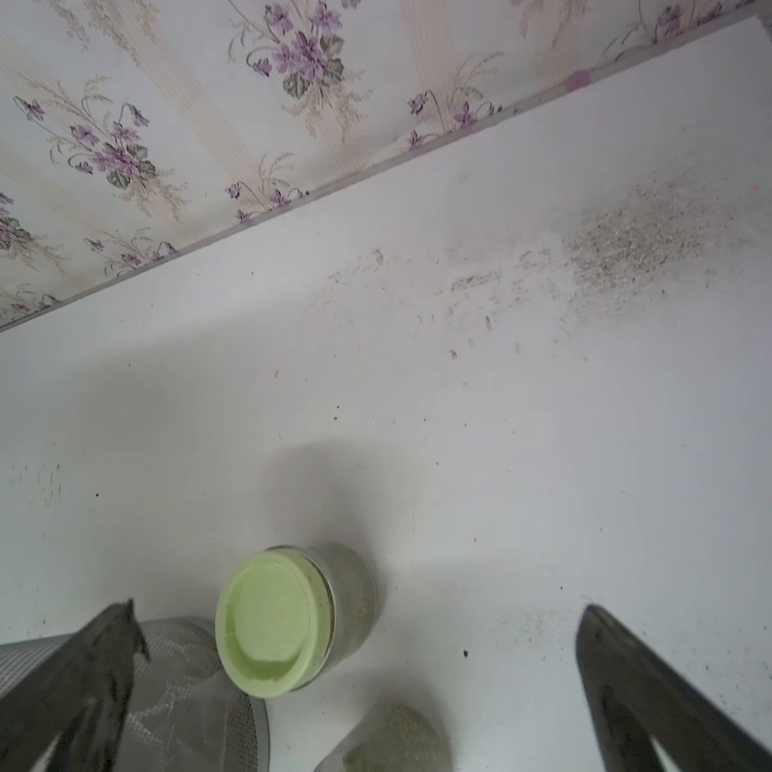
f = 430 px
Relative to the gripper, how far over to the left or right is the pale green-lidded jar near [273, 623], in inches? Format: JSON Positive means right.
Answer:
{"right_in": -2.1}
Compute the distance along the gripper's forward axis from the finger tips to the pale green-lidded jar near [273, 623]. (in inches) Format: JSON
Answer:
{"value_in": 4.9}
